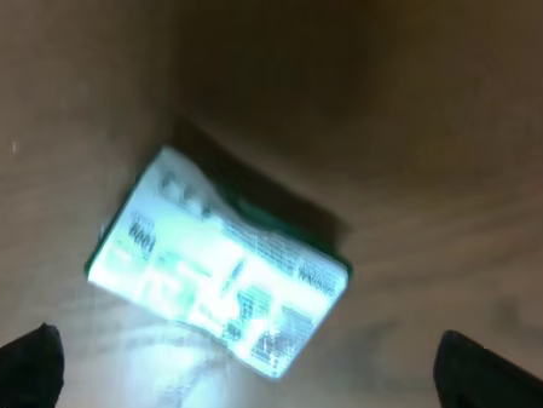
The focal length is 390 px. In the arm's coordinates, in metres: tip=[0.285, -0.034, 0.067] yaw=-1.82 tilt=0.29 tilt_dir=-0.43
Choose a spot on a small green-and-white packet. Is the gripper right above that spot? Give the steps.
Small green-and-white packet: at (217, 281)
Spot straight below the gripper: (241, 293)
Gap right in the picture ≈ -0.009 m
Gap up in the picture ≈ 0.005 m
Picture right, in the arm's axes = (cos(yaw), sin(yaw)) = (cos(-1.82), sin(-1.82)) = (-0.247, -0.969)
Picture up, in the arm's axes = (-sin(yaw), cos(yaw)) = (0.969, -0.247)
Move = gap right * picture right + gap up * picture up = -0.009 * (-0.247, -0.969) + 0.005 * (0.969, -0.247) = (0.007, 0.007) m
Goal = tip + move = (0.285, -0.034) + (0.007, 0.007) = (0.292, -0.027) m
Length of the move = sqrt(0.007^2 + 0.007^2) = 0.010 m
Lined up (within 0.02 m)? 0.010 < 0.02, so yes
